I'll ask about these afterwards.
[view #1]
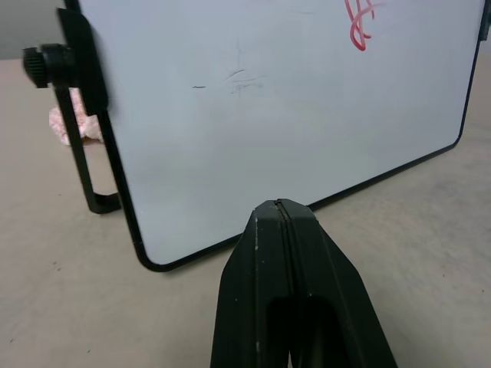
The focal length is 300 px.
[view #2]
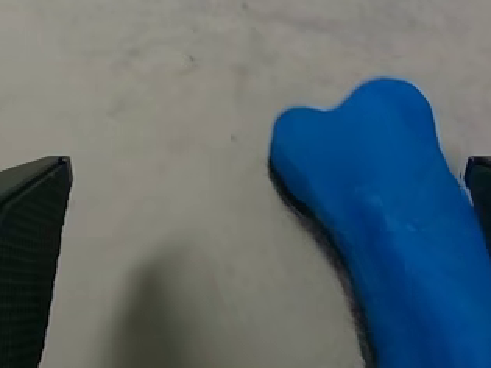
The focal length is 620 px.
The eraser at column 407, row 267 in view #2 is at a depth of 120 mm.
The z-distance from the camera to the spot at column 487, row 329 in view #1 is 138 mm.
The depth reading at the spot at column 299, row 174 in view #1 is 175 mm.
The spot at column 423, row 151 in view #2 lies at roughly 132 mm from the camera.
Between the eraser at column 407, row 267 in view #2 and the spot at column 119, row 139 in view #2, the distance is 74 mm.
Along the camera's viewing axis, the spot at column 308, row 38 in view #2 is 178 mm out.
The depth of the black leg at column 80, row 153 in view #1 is 147 mm.
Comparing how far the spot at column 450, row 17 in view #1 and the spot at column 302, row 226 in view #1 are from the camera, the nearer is the spot at column 302, row 226 in view #1.
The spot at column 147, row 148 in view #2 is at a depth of 151 mm.
